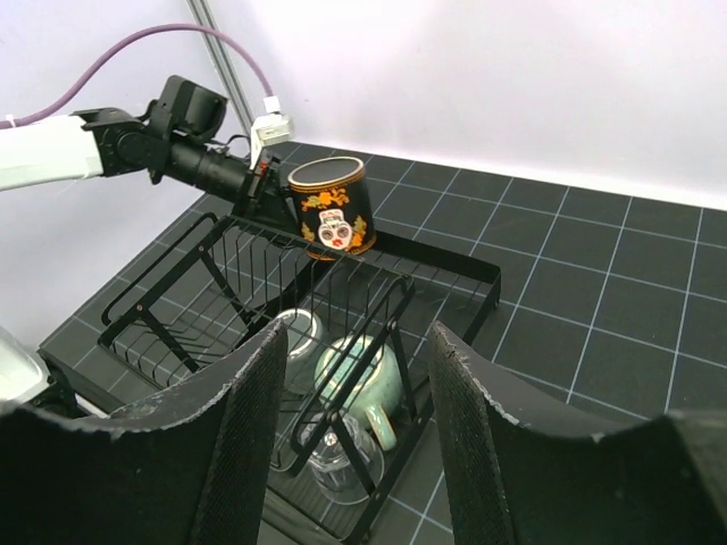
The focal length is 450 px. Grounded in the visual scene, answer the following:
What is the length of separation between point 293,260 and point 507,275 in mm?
379

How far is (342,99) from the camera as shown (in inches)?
37.82

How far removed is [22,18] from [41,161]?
457mm

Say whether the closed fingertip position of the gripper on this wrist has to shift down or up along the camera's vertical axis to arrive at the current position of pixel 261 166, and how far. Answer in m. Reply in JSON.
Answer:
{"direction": "up", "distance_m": 0.149}

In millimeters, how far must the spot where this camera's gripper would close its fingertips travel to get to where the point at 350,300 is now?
589

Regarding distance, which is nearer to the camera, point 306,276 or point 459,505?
point 459,505

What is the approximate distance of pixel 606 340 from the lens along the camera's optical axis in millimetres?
605

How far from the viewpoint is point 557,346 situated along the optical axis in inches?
24.07

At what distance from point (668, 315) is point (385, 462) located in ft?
1.44

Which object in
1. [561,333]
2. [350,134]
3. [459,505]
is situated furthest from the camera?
[350,134]

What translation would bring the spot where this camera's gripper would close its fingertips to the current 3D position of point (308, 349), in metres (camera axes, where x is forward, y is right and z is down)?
(0.406, -0.068, 0.078)

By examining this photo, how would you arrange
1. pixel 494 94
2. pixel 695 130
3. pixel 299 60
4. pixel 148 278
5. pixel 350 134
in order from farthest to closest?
pixel 350 134 > pixel 299 60 > pixel 148 278 > pixel 494 94 > pixel 695 130

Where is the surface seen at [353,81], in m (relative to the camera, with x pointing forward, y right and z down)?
(0.911, -0.023, -0.393)

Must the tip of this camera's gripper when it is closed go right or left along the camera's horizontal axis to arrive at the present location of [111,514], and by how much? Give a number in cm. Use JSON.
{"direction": "left", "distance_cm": 2.5}

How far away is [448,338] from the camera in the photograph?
0.398 feet

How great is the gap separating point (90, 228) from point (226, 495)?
972mm

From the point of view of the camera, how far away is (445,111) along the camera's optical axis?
85.7 cm

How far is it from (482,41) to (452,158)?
24.5 cm

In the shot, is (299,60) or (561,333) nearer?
(561,333)

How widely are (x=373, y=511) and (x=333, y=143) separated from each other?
32.48 inches

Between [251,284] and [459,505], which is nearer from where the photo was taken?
[459,505]

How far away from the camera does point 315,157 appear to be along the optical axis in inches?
41.66

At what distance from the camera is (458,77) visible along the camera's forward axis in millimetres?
794

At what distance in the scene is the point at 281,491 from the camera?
0.54 metres

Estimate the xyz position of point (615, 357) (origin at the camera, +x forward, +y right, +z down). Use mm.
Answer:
(585, 331, 113)

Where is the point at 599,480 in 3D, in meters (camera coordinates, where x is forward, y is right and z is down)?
(0.045, 0.024, 0.021)

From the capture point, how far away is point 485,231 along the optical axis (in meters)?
0.79
